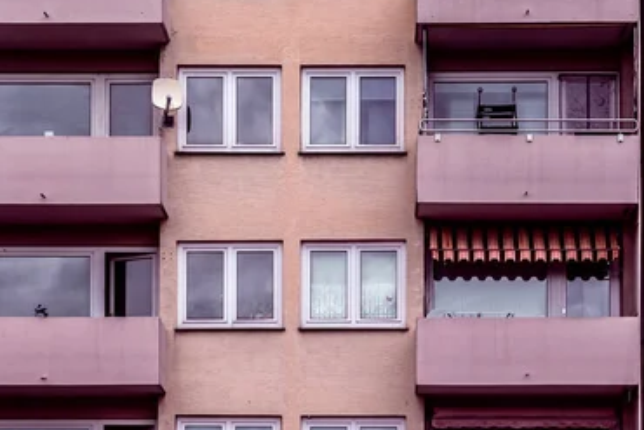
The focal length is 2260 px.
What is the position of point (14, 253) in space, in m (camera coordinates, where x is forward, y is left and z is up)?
(39.76, 5.43, -0.68)

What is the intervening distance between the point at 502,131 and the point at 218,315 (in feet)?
19.7

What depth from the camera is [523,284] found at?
39991 millimetres

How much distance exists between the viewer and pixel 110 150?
38291mm

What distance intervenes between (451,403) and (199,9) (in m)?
8.16

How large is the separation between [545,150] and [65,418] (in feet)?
31.2

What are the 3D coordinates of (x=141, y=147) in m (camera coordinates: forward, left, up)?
(38.31, 3.06, 1.15)

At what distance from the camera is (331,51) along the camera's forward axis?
1559 inches

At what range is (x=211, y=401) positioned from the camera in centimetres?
3887

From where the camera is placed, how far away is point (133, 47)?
3967 cm

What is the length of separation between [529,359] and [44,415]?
8475 millimetres

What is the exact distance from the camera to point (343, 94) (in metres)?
39.7

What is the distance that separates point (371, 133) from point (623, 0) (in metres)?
4.92

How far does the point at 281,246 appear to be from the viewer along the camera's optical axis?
129 feet

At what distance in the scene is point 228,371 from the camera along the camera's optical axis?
3893cm

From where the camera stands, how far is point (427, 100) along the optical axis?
39618mm

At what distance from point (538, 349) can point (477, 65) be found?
5.47 metres

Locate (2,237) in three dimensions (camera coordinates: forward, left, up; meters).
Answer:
(39.69, 5.63, -0.40)
